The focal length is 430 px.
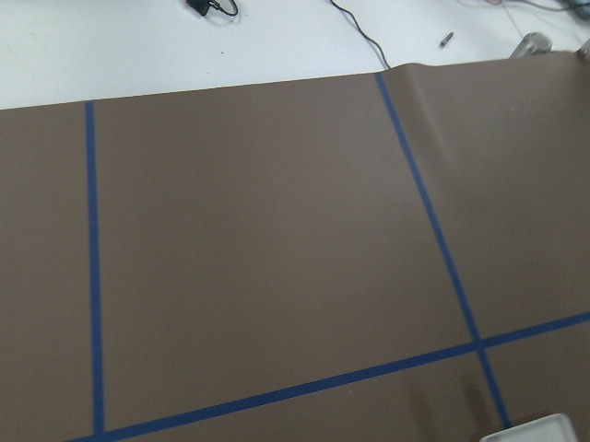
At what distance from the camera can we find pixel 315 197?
53.0 centimetres

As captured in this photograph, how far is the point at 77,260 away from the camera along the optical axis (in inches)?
17.70

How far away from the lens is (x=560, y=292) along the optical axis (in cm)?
54.1

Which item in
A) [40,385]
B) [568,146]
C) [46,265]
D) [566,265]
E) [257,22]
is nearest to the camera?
[40,385]

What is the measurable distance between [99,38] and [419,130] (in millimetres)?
507

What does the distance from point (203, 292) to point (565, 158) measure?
1.823 feet

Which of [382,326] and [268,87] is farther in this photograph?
[268,87]

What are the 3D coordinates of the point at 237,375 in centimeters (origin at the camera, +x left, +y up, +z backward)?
(5.8, -15.3, -43.2)

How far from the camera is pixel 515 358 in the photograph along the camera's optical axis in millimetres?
494

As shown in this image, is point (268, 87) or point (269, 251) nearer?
point (269, 251)

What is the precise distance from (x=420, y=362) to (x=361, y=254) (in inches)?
5.34

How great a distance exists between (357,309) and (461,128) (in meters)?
0.323

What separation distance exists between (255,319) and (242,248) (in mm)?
82

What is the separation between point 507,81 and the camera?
0.677 meters

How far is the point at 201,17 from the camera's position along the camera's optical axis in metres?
0.758

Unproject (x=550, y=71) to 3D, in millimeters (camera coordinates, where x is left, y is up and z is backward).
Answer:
(-421, 251, -704)

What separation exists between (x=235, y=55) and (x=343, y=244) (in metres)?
0.413

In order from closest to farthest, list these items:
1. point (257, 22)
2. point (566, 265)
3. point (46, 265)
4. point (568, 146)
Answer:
point (46, 265)
point (566, 265)
point (568, 146)
point (257, 22)

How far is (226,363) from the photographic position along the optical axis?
0.434m

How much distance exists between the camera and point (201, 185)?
0.509 meters

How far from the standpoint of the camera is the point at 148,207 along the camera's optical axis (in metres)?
0.486

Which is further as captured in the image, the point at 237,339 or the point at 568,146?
the point at 568,146

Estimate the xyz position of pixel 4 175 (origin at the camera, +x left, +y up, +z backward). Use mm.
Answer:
(322, 53, -472)
